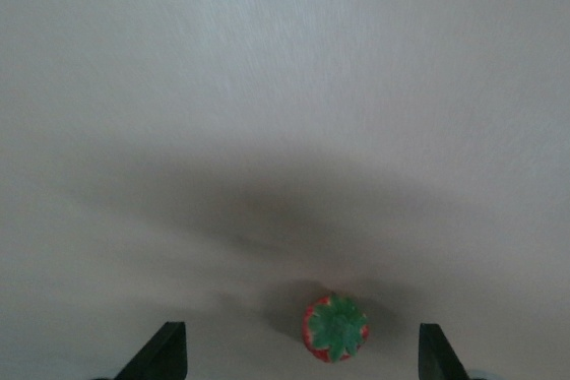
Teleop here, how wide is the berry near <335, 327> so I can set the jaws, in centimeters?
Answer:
3.1 centimeters.
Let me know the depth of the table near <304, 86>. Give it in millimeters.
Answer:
183 millimeters.
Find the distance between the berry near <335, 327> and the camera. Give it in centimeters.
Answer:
18.7 centimeters.
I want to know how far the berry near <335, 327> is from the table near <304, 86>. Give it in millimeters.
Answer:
114 millimeters.
